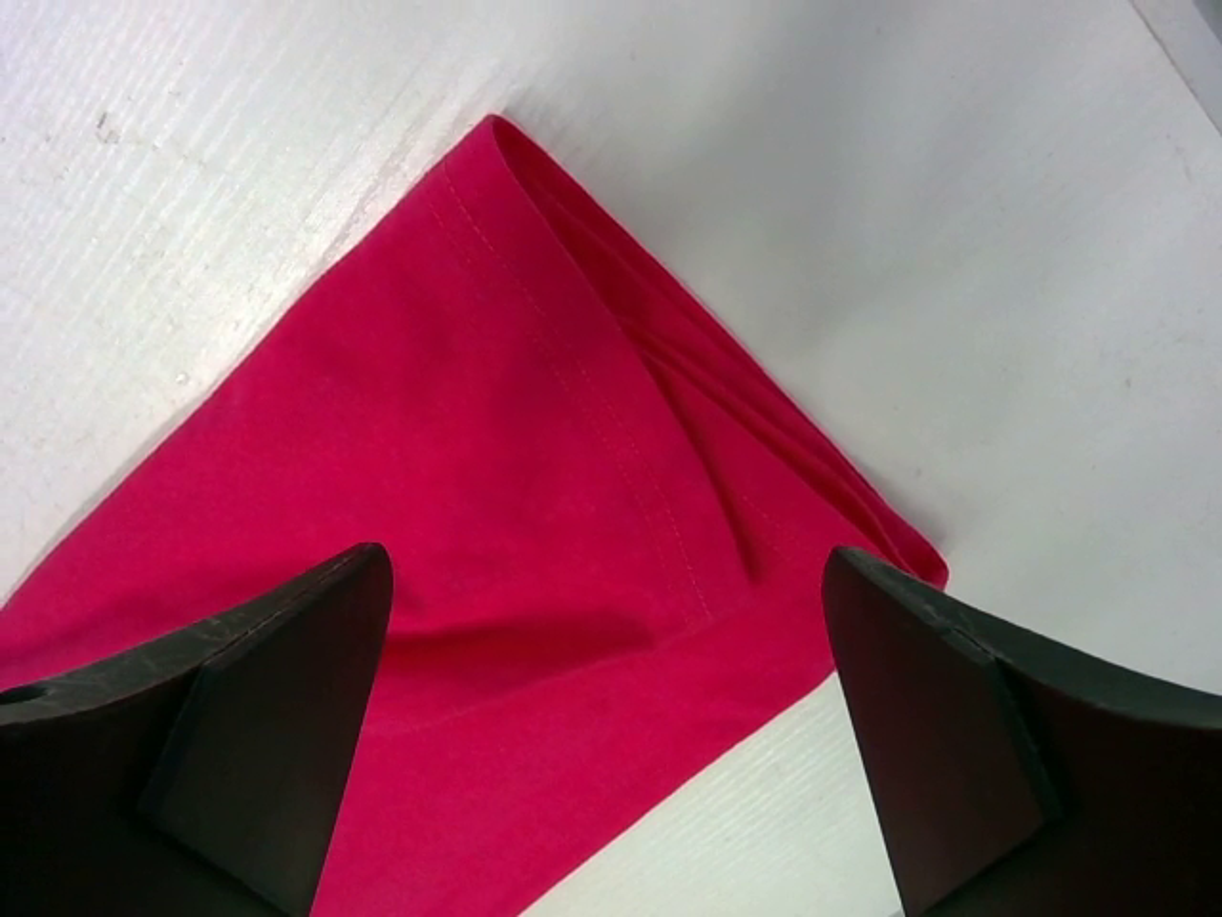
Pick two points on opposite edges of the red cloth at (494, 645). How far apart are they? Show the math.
Physical size ≈ 18.6 cm
Edges: (232, 375), (650, 805)
Size in pixels = √((650 − 232)² + (805 − 375)²) = 600 px
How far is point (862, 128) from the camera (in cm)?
17.0
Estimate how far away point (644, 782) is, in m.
0.247
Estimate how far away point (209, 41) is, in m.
0.164
